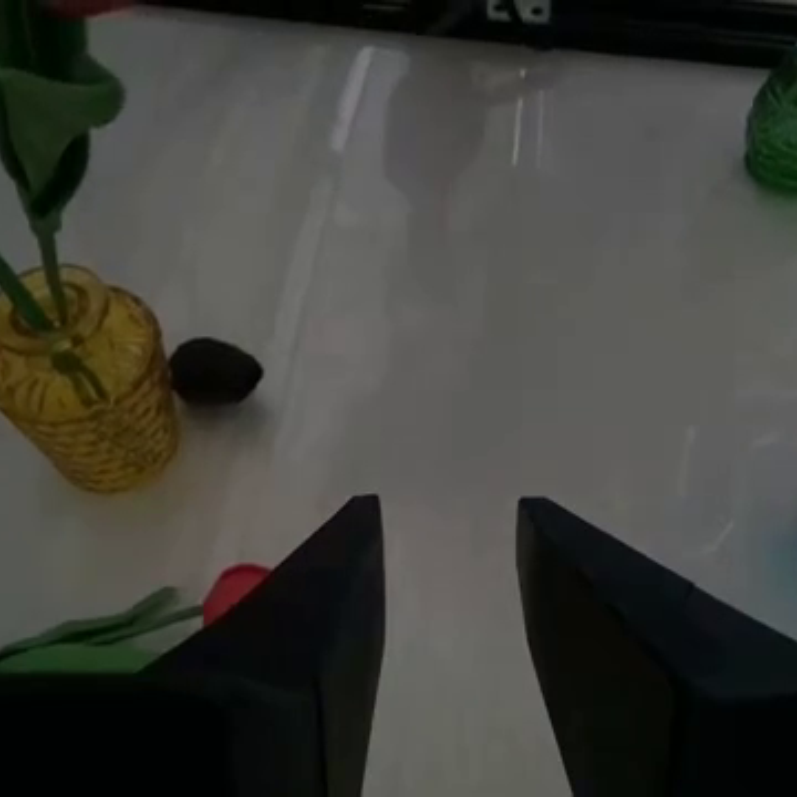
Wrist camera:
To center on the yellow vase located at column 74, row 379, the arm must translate left.
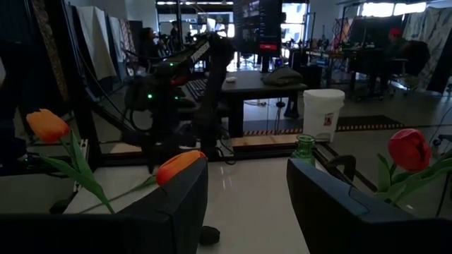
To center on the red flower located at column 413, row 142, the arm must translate right.
